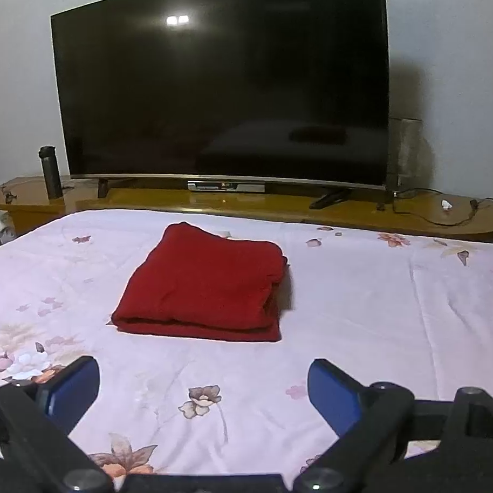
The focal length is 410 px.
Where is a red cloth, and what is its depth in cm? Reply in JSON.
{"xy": [202, 284], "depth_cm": 58.5}
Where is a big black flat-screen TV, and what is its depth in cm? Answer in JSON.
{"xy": [243, 77], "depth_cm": 117.4}
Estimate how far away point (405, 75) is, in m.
1.204
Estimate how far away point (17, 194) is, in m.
1.637
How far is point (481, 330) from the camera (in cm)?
47.7
